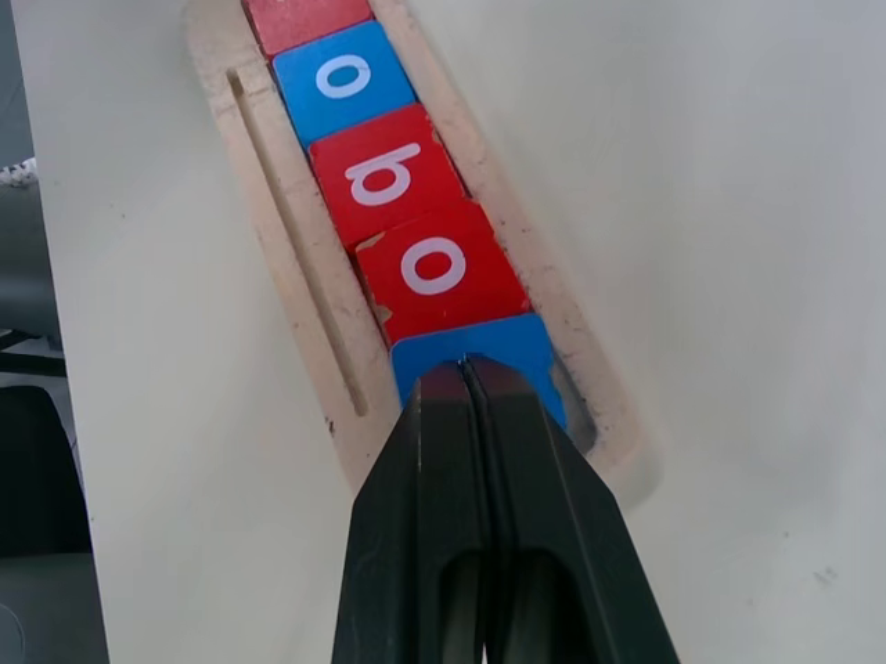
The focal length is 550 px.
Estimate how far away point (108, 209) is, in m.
0.158
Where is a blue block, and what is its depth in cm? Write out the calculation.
Position in the image: (352, 62)
Edges: (285, 104), (394, 56)
Apparent size = √((394 - 285)² + (104 - 56)²) = 119 px
Actual size ≈ 3.1 cm
Depth = focal length · actual size / apparent size = 550 · 3.1 / 119 = 14.3 cm
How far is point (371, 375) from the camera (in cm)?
12.0
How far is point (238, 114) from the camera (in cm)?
15.2
